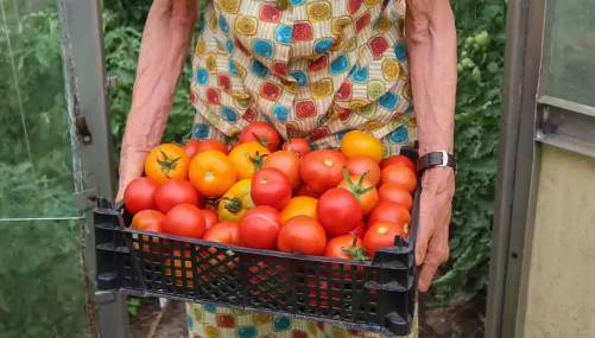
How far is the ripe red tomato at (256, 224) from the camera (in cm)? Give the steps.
Endpoints: (259, 205), (259, 248)
True size: about 7.7 cm
Size in pixels = 248 - 205 = 43 px
Focal length: about 750 px
Distance = focal length * true size / size in pixels = 750 * 7.7 / 43 = 134.3 cm
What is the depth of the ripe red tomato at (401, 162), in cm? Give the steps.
Endpoints: (380, 162), (415, 165)
True size: about 7.5 cm
Size in pixels = sqrt((415 - 380)^2 + (165 - 162)^2) = 35 px
Distance = focal length * true size / size in pixels = 750 * 7.5 / 35 = 160.7 cm
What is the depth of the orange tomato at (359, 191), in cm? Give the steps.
Endpoints: (343, 169), (376, 204)
True size: about 9.0 cm
Size in pixels = sqrt((376 - 343)^2 + (204 - 169)^2) = 48 px
Distance = focal length * true size / size in pixels = 750 * 9.0 / 48 = 140.6 cm
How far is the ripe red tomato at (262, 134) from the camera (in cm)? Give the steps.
Endpoints: (240, 133), (280, 144)
True size: about 9.2 cm
Size in pixels = sqrt((280 - 240)^2 + (144 - 133)^2) = 41 px
Distance = focal length * true size / size in pixels = 750 * 9.2 / 41 = 168.3 cm
